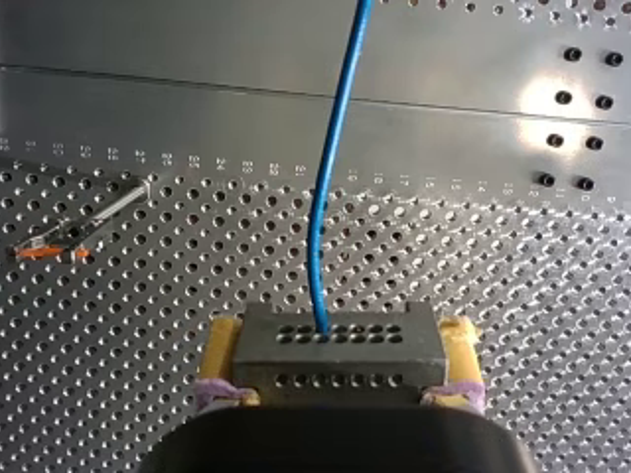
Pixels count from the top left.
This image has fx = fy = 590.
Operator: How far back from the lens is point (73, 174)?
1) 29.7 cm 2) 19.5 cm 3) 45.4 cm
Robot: 3) 45.4 cm
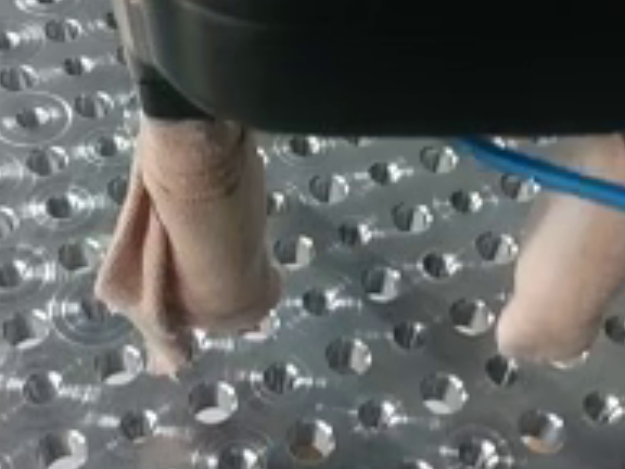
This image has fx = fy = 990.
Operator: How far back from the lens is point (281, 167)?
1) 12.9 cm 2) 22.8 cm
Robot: 2) 22.8 cm
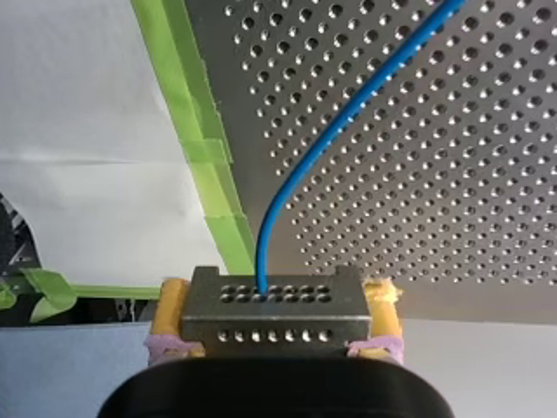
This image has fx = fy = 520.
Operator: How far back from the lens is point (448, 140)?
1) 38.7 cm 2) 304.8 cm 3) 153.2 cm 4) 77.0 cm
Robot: 1) 38.7 cm
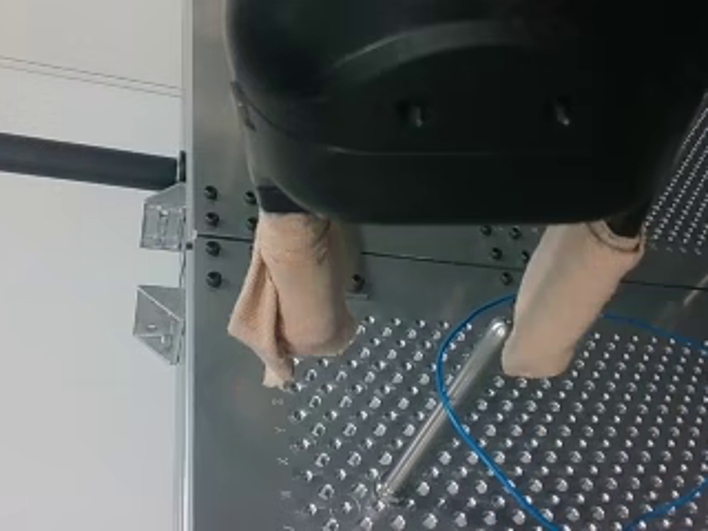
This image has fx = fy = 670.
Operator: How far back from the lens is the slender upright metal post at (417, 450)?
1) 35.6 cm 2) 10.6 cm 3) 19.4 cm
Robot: 1) 35.6 cm
